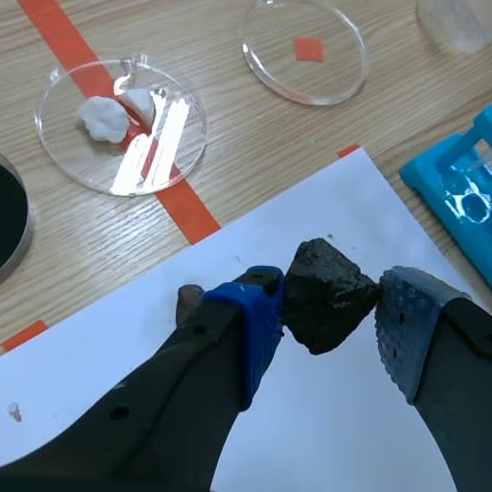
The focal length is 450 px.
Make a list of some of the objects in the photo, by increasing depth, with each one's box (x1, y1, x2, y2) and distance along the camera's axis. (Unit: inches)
white cotton ball: [78, 96, 129, 144]; 9.5 in
white cotton ball: [119, 88, 155, 128]; 9.9 in
clear petri dish: [34, 54, 208, 196]; 10.1 in
clear petri dish: [242, 0, 369, 106]; 12.3 in

